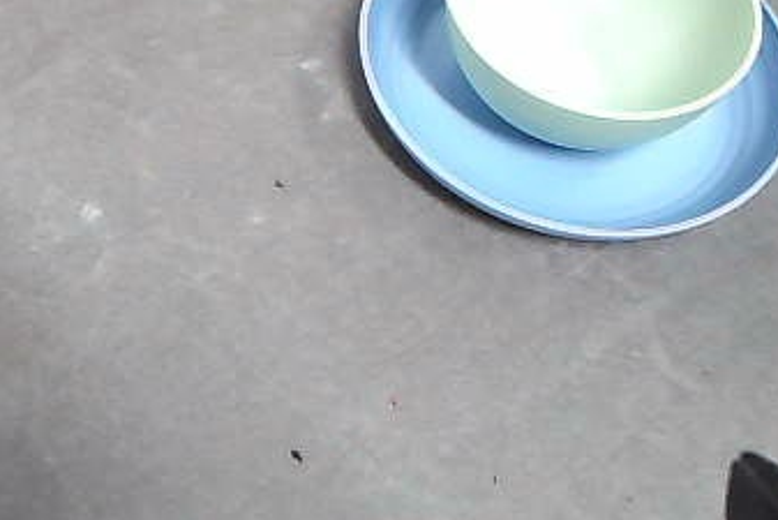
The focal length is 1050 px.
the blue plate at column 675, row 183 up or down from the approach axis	Down.
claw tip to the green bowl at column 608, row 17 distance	432 mm.
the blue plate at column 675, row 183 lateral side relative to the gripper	Right.
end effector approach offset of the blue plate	338 mm.
